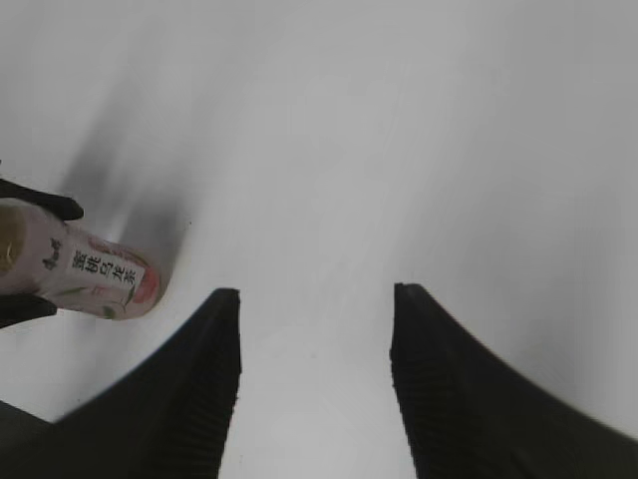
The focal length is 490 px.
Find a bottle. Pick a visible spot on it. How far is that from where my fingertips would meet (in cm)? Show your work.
Where the fingertips would meet: pixel (316, 324), depth ≈ 12.1 cm
Bottle: pixel (85, 273), depth ≈ 34.3 cm
Forward = object depth - fingertip depth = 34.3 - 12.1 = 22.2 cm
Right of the fingertips ≈ -16.3 cm
Down from the fingertips ≈ 1.1 cm
Straight-line distance = √(forward² + right² + down²) = √(22.2² + (-16.3)² + 1.1²) = 27.6 cm
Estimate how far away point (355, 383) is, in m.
0.402
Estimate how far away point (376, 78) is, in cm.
46.2
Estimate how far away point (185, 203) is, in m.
0.468
